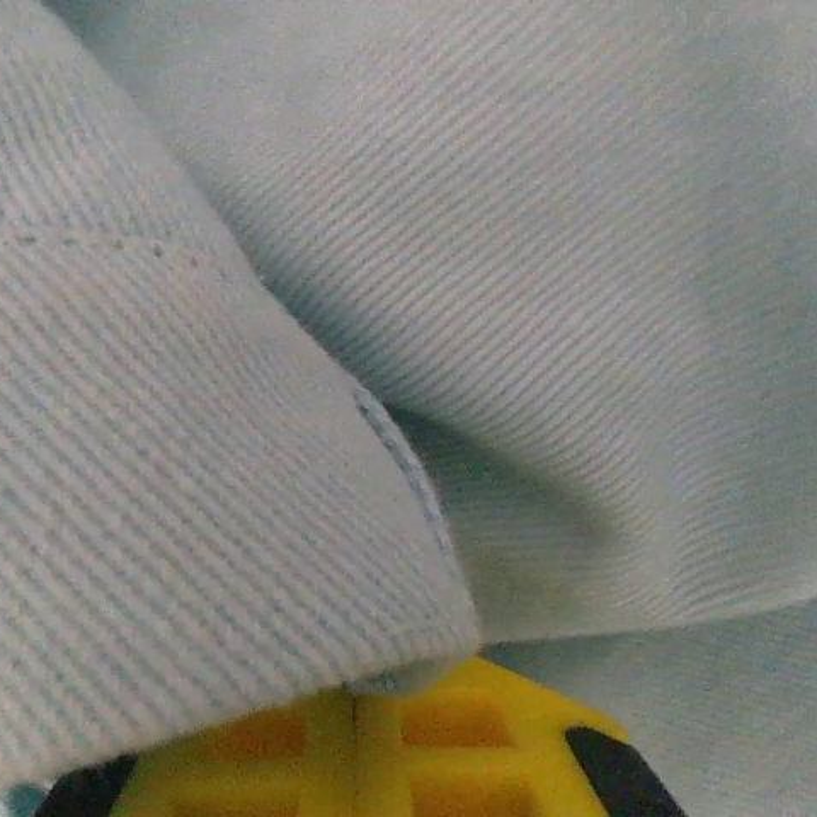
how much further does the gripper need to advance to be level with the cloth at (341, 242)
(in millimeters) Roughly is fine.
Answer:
about 9 mm
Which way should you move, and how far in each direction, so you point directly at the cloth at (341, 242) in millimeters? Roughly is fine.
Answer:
left by 1 mm, then up by 56 mm
